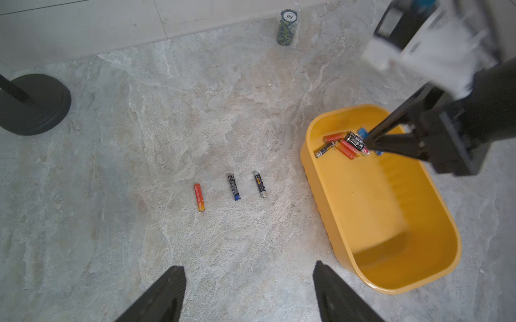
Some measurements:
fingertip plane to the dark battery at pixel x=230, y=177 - 196mm
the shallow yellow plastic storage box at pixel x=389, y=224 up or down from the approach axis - down
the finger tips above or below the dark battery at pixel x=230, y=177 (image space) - below
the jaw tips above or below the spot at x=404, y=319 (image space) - above
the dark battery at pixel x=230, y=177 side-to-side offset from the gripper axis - 36mm left
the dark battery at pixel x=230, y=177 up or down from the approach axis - down
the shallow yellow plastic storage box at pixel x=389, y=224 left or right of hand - right
